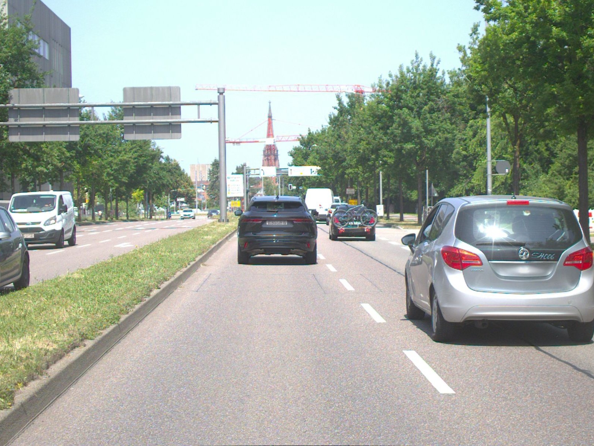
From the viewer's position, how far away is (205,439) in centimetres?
822

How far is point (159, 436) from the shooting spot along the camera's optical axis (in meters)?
8.23

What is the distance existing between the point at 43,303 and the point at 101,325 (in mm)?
2461

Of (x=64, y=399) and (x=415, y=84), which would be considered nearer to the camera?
(x=64, y=399)

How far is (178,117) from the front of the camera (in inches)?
2865

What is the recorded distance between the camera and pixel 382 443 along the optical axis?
26.4 ft

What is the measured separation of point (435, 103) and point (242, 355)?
62.9 m

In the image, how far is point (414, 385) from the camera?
10.5 m

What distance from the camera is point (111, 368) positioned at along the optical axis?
11496mm

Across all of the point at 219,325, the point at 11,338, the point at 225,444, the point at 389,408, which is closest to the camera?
the point at 225,444

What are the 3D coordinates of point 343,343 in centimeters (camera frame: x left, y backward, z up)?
(-49, -1344, -127)

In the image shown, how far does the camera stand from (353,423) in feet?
28.7

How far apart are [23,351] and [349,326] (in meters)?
5.57

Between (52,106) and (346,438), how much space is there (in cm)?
6674

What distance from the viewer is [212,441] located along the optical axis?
26.3ft

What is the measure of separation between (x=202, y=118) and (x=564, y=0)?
133 feet

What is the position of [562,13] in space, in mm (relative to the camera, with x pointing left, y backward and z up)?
(-7191, -34404, 5624)

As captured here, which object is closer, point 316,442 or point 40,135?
point 316,442

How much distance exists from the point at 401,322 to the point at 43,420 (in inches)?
309

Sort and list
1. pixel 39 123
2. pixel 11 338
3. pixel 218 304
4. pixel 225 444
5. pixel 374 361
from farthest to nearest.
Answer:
pixel 39 123, pixel 218 304, pixel 374 361, pixel 11 338, pixel 225 444

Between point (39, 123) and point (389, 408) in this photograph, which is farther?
point (39, 123)

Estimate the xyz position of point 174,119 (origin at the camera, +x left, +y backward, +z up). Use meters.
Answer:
(7.02, -72.90, 5.86)

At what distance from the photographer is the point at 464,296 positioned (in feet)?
41.8
